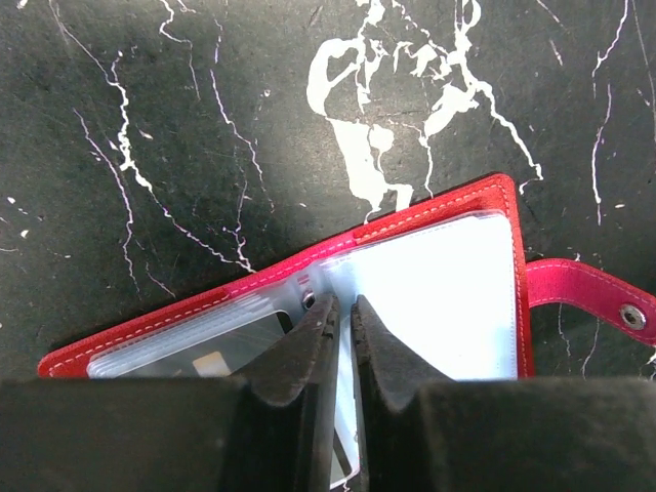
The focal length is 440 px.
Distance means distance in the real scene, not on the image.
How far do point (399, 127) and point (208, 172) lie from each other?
57 millimetres

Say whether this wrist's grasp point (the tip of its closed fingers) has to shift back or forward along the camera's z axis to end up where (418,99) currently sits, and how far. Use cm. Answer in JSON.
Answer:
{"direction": "back", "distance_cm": 1.8}

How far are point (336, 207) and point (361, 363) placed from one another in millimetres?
61

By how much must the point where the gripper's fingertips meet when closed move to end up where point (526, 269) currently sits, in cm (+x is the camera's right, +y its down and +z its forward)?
(7.1, -1.0, 1.6)

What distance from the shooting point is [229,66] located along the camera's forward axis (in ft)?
0.377

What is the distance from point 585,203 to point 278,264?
11.9 cm

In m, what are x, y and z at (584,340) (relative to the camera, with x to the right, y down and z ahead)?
(0.119, 0.044, 0.198)

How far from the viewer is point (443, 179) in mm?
144

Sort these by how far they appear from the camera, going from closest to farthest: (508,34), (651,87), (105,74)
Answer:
(105,74)
(508,34)
(651,87)

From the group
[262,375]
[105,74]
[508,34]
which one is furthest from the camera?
[508,34]

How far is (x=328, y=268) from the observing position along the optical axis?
0.142 metres

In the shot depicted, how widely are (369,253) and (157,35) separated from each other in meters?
0.083

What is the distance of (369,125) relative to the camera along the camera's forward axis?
0.131 m

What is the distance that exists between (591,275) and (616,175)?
1.70 inches

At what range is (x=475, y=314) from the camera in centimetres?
16.0

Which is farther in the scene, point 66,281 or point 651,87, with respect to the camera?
point 651,87

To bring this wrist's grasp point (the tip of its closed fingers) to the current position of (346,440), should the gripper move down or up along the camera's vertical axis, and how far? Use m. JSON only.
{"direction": "down", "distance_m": 0.055}

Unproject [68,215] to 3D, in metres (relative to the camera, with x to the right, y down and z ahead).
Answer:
(-0.069, -0.008, 0.120)

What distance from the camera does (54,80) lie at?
10.7cm

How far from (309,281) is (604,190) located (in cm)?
11.9

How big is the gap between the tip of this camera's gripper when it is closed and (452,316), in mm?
42

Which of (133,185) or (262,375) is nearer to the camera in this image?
(262,375)

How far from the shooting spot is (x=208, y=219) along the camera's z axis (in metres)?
0.130

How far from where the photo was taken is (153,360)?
5.50 inches

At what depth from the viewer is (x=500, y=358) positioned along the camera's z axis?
0.567 feet

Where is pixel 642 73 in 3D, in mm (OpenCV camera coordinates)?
(109, -60, 147)
